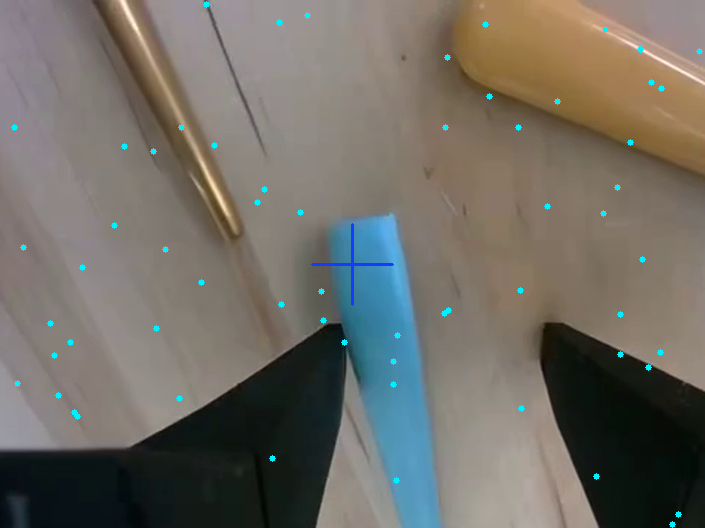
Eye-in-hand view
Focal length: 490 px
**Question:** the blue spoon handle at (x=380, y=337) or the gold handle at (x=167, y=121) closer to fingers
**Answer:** blue spoon handle

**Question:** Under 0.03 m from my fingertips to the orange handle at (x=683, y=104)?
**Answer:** No.

